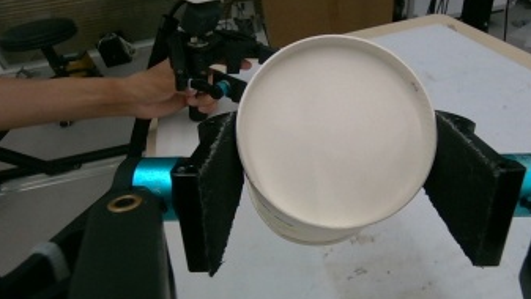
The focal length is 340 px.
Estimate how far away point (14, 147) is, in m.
1.604
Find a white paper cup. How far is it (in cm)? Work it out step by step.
Pixel: (336, 118)
Edge pixels: (288, 45), (375, 220)
Apparent size = sqrt((375 - 288)**2 + (220 - 45)**2) = 195 px
Actual size ~ 5.5 cm
Depth = focal length * actual size / apparent size = 340 * 5.5 / 195 = 9.6 cm
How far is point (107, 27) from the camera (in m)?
2.454
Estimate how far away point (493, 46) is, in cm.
56.8
